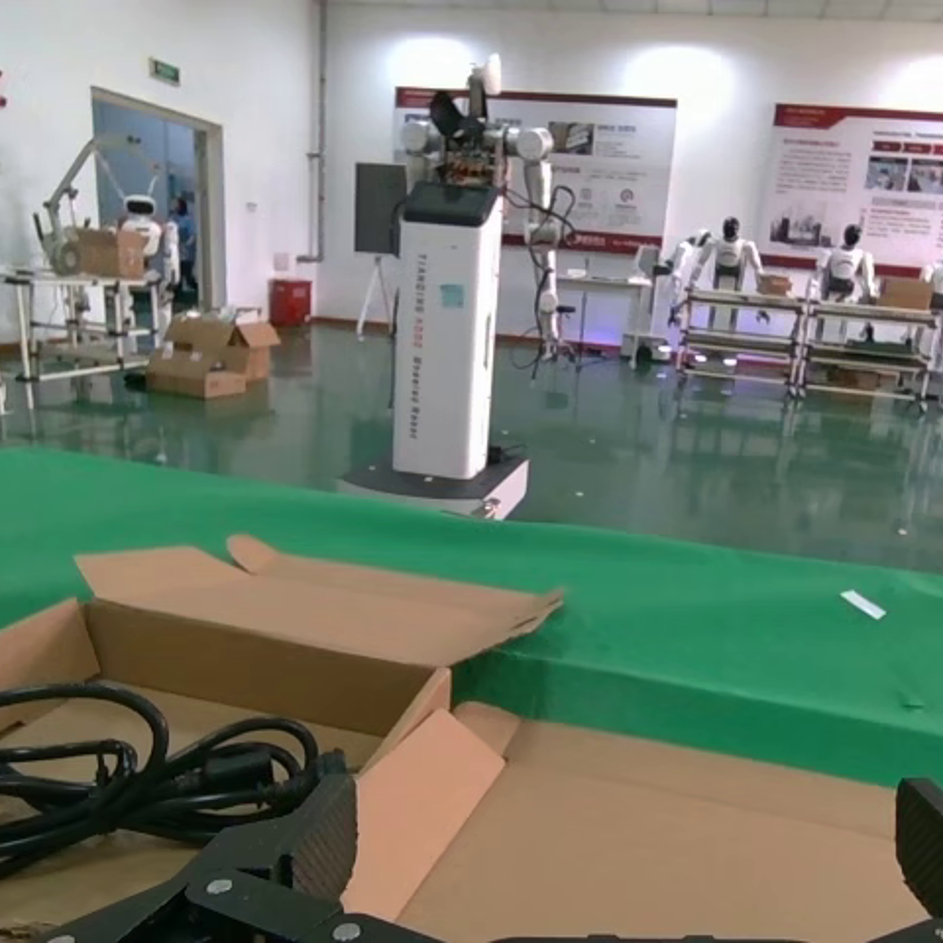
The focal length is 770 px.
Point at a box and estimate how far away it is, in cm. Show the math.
Location: (902, 293)
Edges: (881, 292), (930, 296)
Span in pixels = √((930 - 881)² + (296 - 292)²) = 49 px
Physical span ≈ 34.0 cm
Depth = focal length · physical span / span in pixels = 770 · 34.0 / 49 = 534.3 cm
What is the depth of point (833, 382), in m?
5.77
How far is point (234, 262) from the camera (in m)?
6.19
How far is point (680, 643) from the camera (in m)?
0.58
